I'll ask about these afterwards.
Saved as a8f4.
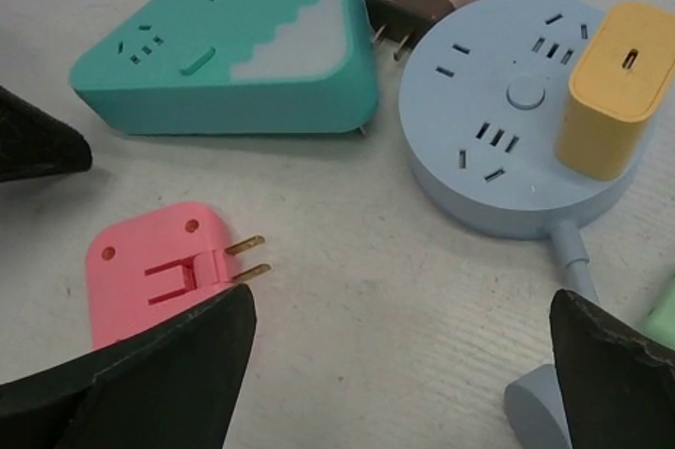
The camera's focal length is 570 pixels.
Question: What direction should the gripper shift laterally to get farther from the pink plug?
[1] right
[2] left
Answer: 1

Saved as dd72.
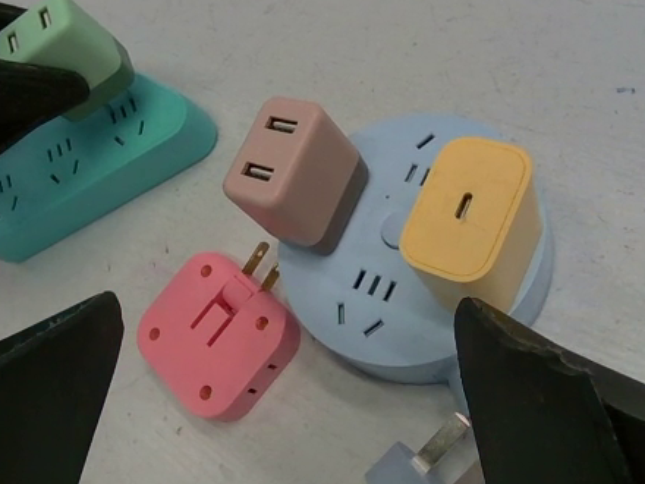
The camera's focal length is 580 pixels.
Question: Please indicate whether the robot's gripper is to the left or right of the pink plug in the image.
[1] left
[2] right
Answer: 2

